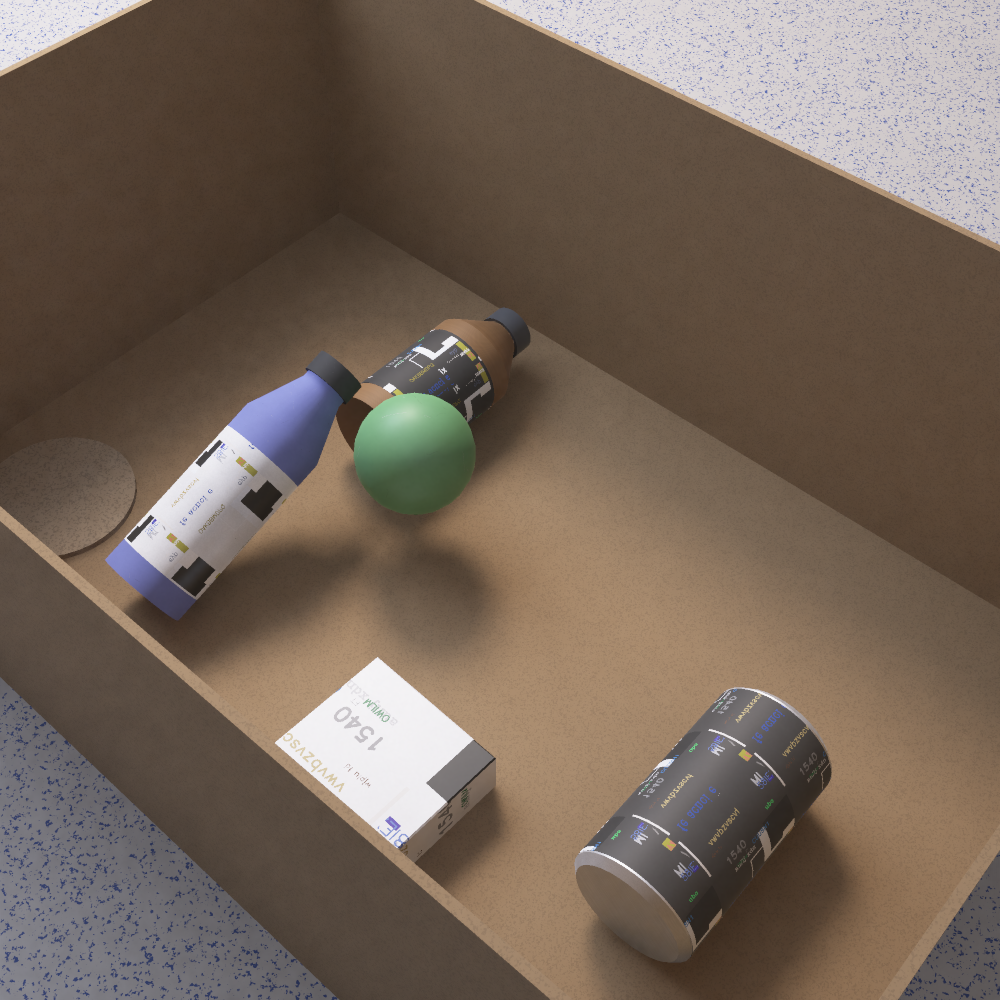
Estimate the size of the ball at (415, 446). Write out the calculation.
Real size ≈ 6.5 cm
Edge pixels: (415, 393), (415, 514)
Apparent size = 514 - 393 = 121 px
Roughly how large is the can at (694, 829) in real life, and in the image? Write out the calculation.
Real size ≈ 13.3 cm
Edge pixels: (613, 931), (792, 708)
Apparent size = √((792 - 613)² + (931 - 708)²) = 286 px
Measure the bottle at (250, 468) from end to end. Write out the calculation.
Real size ≈ 16.3 cm
Edge pixels: (139, 592), (343, 366)
Apparent size = √((343 - 139)² + (592 - 366)²) = 304 px
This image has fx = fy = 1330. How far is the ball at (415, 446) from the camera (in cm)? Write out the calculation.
Depth = focal length · real size / apparent size = 1330 · 6.5 / 121 = 71.4 cm
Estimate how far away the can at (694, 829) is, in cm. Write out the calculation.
Depth = focal length · real size / apparent size = 1330 · 13.3 / 286 = 61.8 cm
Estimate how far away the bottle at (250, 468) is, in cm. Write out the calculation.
Depth = focal length · real size / apparent size = 1330 · 16.3 / 304 = 71.3 cm
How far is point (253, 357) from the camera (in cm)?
87.1
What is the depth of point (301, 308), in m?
0.90
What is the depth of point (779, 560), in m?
0.77
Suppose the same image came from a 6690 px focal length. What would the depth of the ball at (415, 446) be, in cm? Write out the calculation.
Depth = focal length · real size / apparent size = 6690 · 6.5 / 121 = 359.4 cm
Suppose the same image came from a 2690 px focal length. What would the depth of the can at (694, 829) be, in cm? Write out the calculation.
Depth = focal length · real size / apparent size = 2690 · 13.3 / 286 = 125.1 cm
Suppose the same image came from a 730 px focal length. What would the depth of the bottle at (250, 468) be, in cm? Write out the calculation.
Depth = focal length · real size / apparent size = 730 · 16.3 / 304 = 39.1 cm
